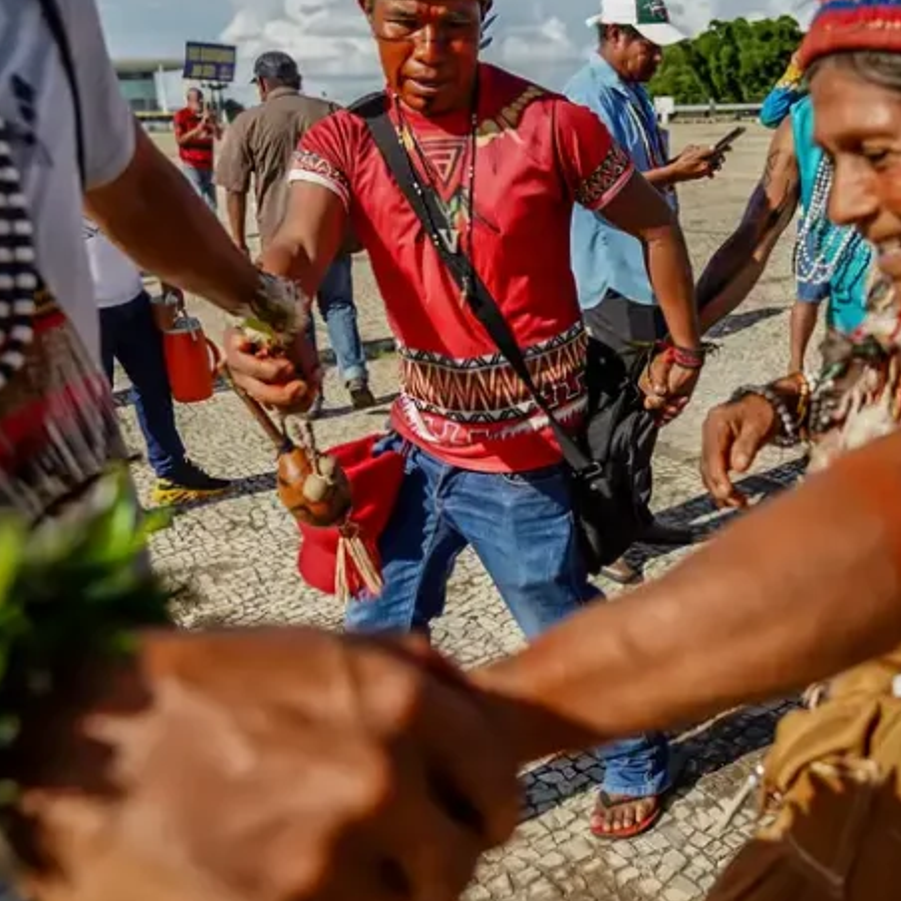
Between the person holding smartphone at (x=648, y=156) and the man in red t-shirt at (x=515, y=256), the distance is 163 cm.
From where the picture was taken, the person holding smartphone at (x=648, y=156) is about 376 cm away.
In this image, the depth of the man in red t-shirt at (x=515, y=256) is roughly 217 cm.
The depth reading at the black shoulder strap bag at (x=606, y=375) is 230 cm.
